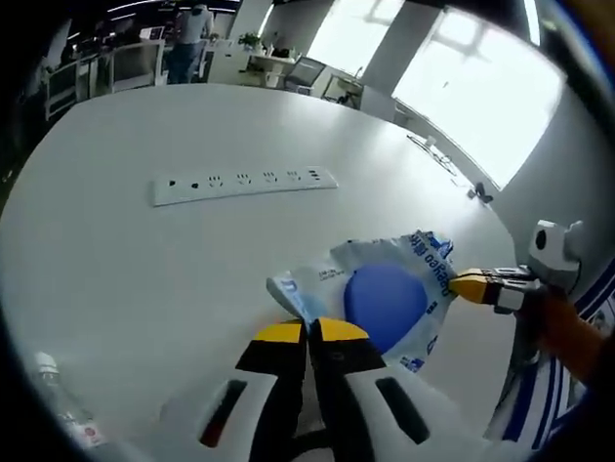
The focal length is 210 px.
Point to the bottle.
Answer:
(61, 411)

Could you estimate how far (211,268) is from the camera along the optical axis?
183mm

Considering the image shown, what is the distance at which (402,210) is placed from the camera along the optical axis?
39.8cm

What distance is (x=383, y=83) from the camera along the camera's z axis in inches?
81.33

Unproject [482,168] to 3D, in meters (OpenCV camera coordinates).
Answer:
(1.768, -0.627, 1.444)

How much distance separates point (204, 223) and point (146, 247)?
0.073 metres

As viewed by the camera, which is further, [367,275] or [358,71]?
[358,71]

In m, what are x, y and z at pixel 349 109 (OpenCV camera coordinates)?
(0.209, -0.601, 0.882)

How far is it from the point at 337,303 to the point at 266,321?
7.6cm

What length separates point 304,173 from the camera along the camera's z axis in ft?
1.120

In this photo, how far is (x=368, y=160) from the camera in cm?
49.6

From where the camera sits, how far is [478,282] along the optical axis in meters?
0.155

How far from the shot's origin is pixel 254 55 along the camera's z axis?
199.3 cm

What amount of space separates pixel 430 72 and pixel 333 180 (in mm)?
2529

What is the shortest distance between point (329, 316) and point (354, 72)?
11.214ft

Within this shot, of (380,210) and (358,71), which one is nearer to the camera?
(380,210)

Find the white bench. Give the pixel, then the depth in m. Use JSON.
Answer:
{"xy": [140, 260], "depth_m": 0.153}

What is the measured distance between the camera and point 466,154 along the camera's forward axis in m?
1.534

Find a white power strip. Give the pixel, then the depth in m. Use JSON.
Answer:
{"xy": [242, 184], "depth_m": 0.271}

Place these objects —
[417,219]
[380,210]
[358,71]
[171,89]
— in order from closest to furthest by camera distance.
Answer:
[380,210] → [417,219] → [171,89] → [358,71]
